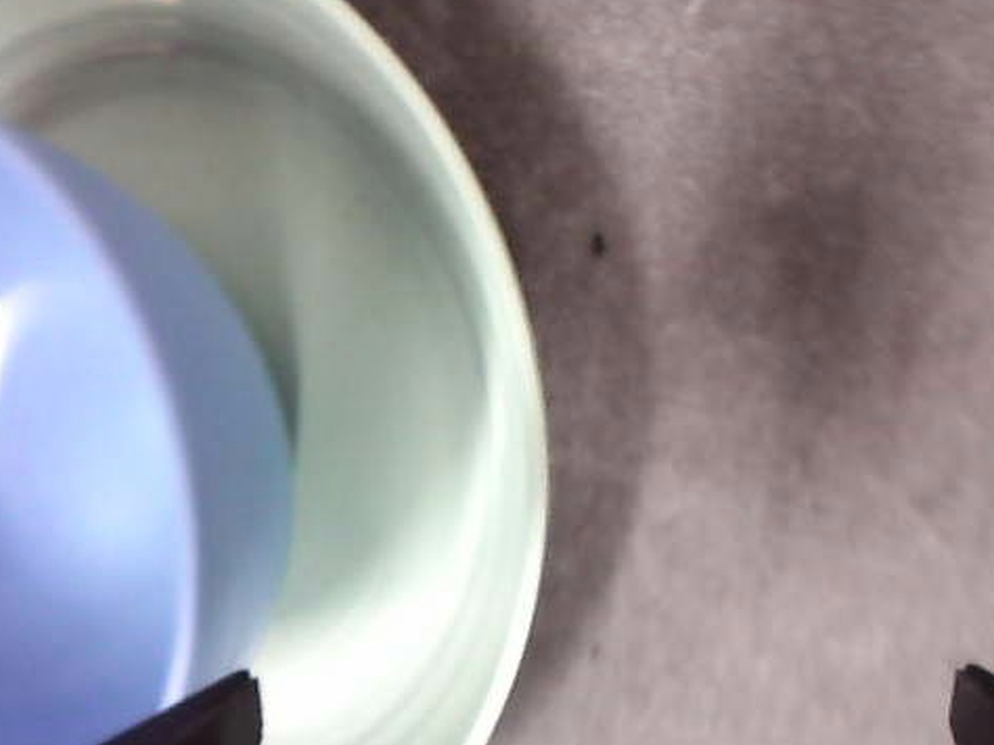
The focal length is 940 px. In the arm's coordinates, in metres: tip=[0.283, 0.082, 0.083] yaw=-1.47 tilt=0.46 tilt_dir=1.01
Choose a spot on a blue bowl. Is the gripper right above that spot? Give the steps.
Blue bowl: at (107, 455)
Spot straight below the gripper: (718, 605)
Offset right in the picture ≈ -0.131 m
Offset up in the picture ≈ 0.023 m
Picture right, in the arm's axes = (cos(yaw), sin(yaw)) = (cos(-1.47), sin(-1.47)) = (0.101, -0.995)
Picture up, in the arm's axes = (-sin(yaw), cos(yaw)) = (0.995, 0.101)
Move = offset right * picture right + offset up * picture up = -0.131 * (0.101, -0.995) + 0.023 * (0.995, 0.101) = (0.010, 0.133) m
New position = tip + move = (0.283, 0.082) + (0.010, 0.133) = (0.293, 0.215) m
Distance to move = sqrt(0.010^2 + 0.133^2) = 0.133 m
Lined up (within 0.02 m)? 0.133 >= 0.02, so no
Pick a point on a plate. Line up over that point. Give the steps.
Plate: at (237, 99)
Spot straight below the gripper: (718, 605)
Offset right in the picture ≈ -0.098 m
Offset up in the picture ≈ 0.096 m
Picture right, in the arm's axes = (cos(yaw), sin(yaw)) = (cos(-1.47), sin(-1.47)) = (0.101, -0.995)
Picture up, in the arm's axes = (-sin(yaw), cos(yaw)) = (0.995, 0.101)
Move = offset right * picture right + offset up * picture up = -0.098 * (0.101, -0.995) + 0.096 * (0.995, 0.101) = (0.086, 0.107) m
New position = tip + move = (0.283, 0.082) + (0.086, 0.107) = (0.369, 0.189) m
Distance to move = sqrt(0.086^2 + 0.107^2) = 0.137 m
Lined up before moving (within 0.02 m)? 0.137 >= 0.02, so no
